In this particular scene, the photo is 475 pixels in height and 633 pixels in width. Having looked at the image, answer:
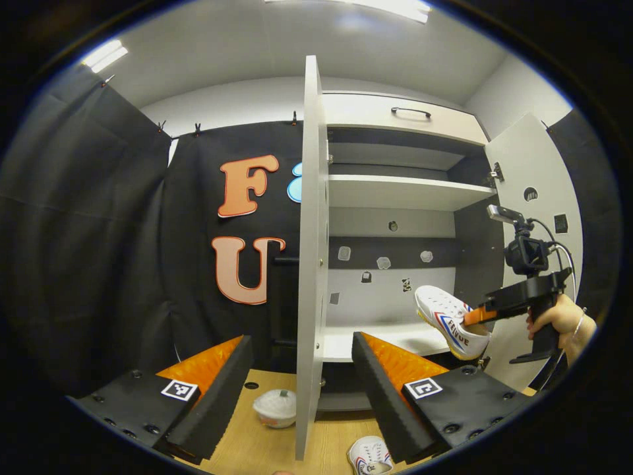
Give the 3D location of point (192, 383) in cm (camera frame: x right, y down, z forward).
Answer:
(-5.9, 8.2, 6.6)

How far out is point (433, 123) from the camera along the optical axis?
0.441 meters

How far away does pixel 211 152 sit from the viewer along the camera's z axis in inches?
33.29

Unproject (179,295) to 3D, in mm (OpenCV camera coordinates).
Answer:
(-650, 314, 820)

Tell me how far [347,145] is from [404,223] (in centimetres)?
33.2

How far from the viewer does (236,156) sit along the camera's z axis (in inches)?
33.08

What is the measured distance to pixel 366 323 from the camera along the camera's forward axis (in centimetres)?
64.3

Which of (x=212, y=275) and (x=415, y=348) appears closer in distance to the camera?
(x=415, y=348)

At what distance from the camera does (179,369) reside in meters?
0.075

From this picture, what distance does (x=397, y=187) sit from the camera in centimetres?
45.9

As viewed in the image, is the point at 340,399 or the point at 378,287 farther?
the point at 378,287

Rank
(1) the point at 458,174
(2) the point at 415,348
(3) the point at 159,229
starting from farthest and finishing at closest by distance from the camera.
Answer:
(3) the point at 159,229, (1) the point at 458,174, (2) the point at 415,348

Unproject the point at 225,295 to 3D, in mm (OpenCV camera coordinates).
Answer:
(-395, 289, 824)

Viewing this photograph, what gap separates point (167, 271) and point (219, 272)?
30.3 centimetres

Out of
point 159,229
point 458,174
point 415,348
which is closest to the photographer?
point 415,348

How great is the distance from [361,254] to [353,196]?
21.9 cm

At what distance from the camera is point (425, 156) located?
57.4 centimetres

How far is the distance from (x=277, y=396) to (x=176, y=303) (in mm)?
710

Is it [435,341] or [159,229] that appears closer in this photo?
[435,341]

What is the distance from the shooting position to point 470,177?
517mm

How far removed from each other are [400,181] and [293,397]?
70.8cm

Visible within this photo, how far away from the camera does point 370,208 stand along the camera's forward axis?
0.660 metres

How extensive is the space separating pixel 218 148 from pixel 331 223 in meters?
0.697
